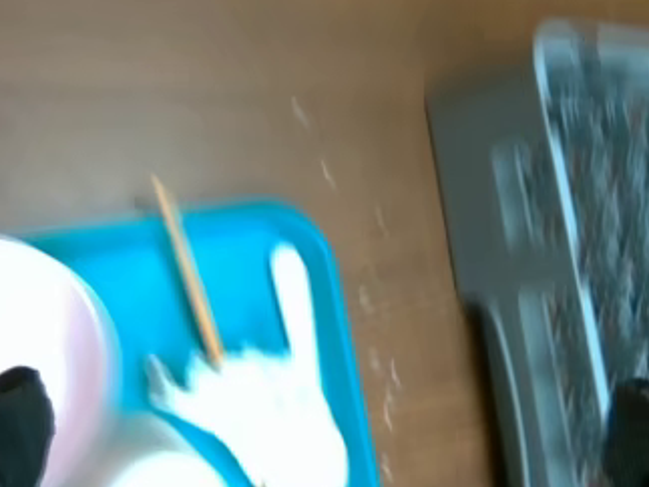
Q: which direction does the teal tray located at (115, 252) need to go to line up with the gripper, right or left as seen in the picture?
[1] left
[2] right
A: [2] right
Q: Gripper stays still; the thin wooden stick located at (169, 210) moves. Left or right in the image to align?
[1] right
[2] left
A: [1] right
